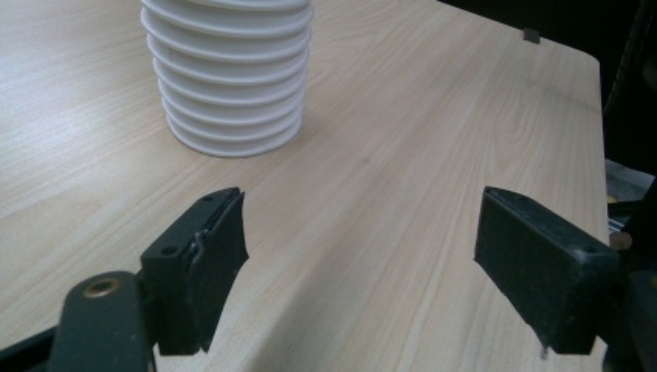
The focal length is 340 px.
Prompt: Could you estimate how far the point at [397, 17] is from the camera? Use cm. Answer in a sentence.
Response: That's 41.2 centimetres.

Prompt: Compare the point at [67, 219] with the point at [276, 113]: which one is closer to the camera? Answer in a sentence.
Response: It's the point at [67, 219].

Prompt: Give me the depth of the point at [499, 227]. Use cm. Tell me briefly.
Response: About 8.5 centimetres from the camera.

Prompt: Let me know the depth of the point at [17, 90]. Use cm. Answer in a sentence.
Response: The depth is 20.9 centimetres.

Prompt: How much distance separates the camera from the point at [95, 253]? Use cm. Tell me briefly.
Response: About 14.6 centimetres from the camera.

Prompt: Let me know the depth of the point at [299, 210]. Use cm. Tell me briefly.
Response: Estimated at 18.1 centimetres.

